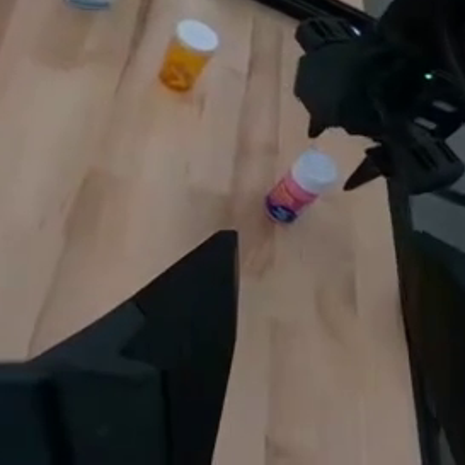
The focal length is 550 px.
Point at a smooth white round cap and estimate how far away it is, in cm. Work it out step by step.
Pixel: (195, 33)
Edges: (177, 26), (216, 46)
Apparent size = √((216 - 177)² + (46 - 26)²) = 44 px
Real size ≈ 4.4 cm
Depth = focal length × real size / apparent size = 550 × 4.4 / 44 = 55.0 cm
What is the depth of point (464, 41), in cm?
35.1
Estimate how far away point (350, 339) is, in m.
0.513
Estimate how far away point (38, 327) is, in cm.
39.0
